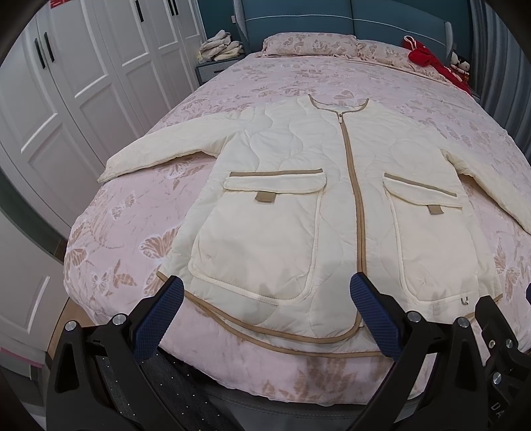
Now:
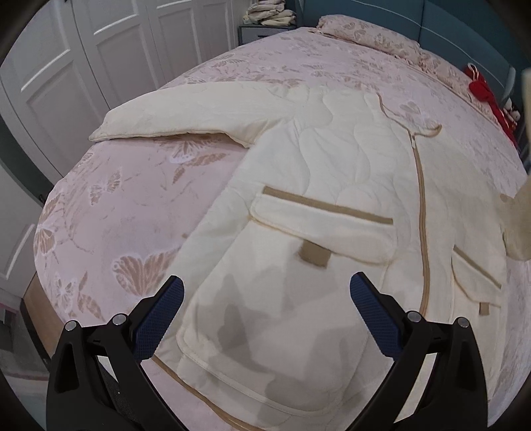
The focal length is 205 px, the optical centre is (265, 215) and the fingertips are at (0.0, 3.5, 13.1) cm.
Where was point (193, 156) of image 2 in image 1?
[183, 171]
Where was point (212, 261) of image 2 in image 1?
[205, 216]
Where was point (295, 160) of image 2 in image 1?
[248, 154]
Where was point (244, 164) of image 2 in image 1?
[216, 164]
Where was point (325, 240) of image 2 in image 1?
[271, 188]
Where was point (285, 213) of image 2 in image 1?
[245, 182]
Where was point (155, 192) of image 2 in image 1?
[162, 198]
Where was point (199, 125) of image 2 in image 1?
[183, 149]
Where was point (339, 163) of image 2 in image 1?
[279, 148]
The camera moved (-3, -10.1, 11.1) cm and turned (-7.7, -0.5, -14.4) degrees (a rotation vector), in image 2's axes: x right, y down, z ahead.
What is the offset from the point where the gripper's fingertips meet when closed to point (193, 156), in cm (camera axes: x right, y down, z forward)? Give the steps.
Match in image 1: (183, 171)
Lens distortion: too large to triangulate
Depth ≈ 28.1 cm
Right of the camera ≈ -10.6 cm
Down from the camera ≈ -8.7 cm
From the fingertips = (right, down, depth) − fingertips = (-10.6, -8.7, 28.1) − (0.0, 3.5, 13.1) = (-10.6, -12.2, 15.0) cm
Is that point where the fingertips would close? no
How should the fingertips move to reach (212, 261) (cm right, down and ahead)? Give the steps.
Match in image 1: (205, 216)
Lens distortion: small
Without the rotation = (205, 216) rotated by (7.7, 0.5, 14.4) degrees = (211, 174)
Disparity in y = 174 − 261 = -87 px
Pixels from centre = 174 − 215 = -41 px
Depth = (focal length × move down − pixels from centre × move ahead) ÷ disparity = (205 × (-10.1) − (-41) × 11.1) ÷ (-87) = (-2070.5 − (-455.1)) ÷ (-87) = -1615.4 ÷ (-87) = 18.6 cm
Right of the camera ≈ -5.0 cm
Down from the camera ≈ 4.4 cm
From the fingertips = (right, down, depth) − fingertips = (-5.0, 4.4, 18.6) − (0.0, 3.5, 13.1) = (-5.0, 0.9, 5.5) cm
Is that point where the fingertips would close? no
